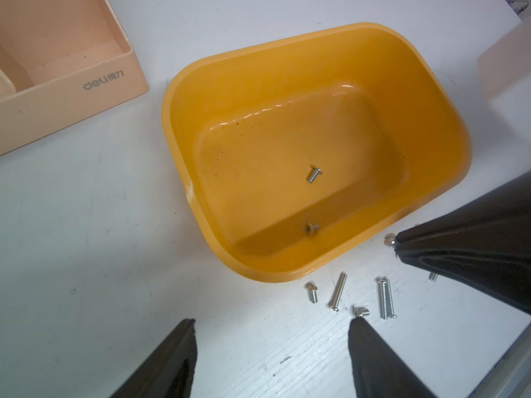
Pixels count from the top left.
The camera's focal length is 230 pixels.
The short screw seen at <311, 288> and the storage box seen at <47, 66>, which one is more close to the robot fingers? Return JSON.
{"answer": "short screw"}
